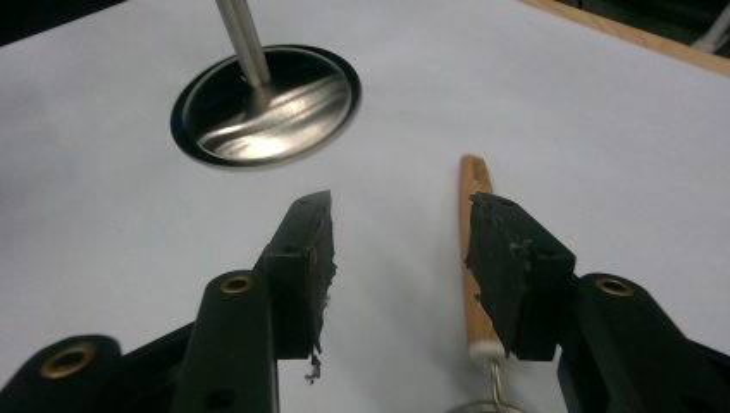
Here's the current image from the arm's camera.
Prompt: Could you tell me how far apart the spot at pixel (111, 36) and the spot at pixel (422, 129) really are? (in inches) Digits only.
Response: 13.2

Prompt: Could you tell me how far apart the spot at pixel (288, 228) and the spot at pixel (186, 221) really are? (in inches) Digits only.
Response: 6.8

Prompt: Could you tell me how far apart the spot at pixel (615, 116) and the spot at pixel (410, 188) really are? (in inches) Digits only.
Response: 6.1

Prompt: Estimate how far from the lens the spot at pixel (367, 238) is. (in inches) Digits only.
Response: 8.4

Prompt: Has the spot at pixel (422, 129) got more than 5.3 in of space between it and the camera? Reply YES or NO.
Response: YES.

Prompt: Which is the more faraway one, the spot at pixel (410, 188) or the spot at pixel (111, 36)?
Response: spot at pixel (111, 36)

